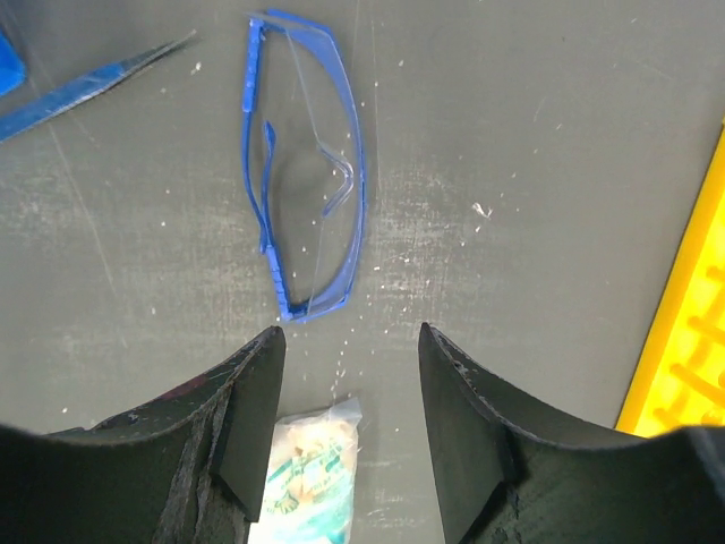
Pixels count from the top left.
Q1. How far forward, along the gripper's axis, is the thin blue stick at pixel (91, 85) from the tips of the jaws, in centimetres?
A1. 11.8cm

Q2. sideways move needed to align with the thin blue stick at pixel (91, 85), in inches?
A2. left by 4.8in

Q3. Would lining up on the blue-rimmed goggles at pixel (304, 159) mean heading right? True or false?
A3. false

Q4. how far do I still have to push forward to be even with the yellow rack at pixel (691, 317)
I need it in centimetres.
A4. 7.3cm

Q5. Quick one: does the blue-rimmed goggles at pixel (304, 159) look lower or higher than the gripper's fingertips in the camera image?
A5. higher

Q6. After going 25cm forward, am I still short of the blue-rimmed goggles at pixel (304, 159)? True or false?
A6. false

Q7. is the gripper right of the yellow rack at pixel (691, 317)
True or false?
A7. false

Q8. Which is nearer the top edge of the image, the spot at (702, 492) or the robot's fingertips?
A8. the robot's fingertips

